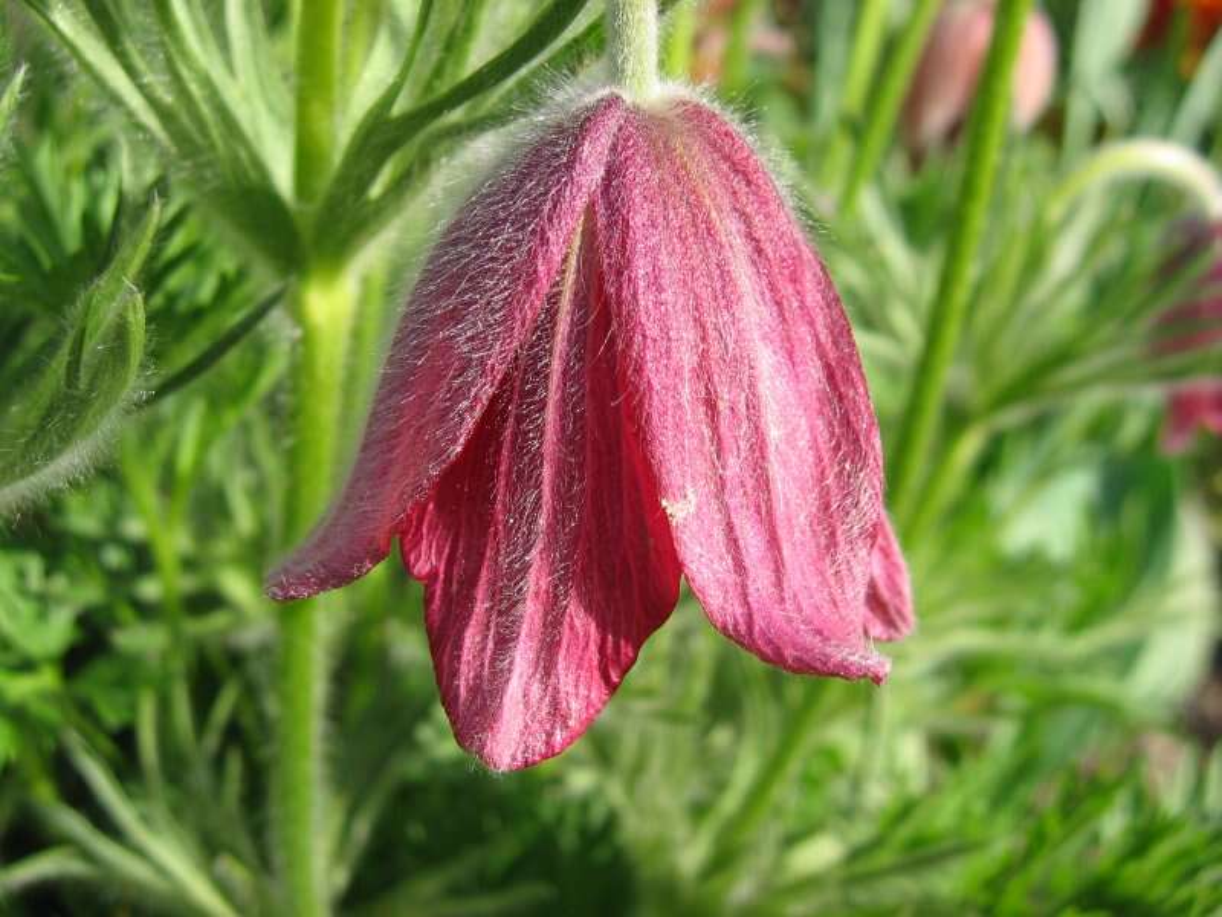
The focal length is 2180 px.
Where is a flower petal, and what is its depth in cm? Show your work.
Pixel: (744, 392)
Edges: (666, 112), (827, 671)
Size in pixels = sqrt((827 - 666)**2 + (671 - 112)**2) = 582 px
Real size ~ 3.4 cm
Depth = focal length * real size / size in pixels = 2180 * 3.4 / 582 = 12.7 cm
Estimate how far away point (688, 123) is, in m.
0.13
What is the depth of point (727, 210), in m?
0.13
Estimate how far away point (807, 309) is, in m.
0.13
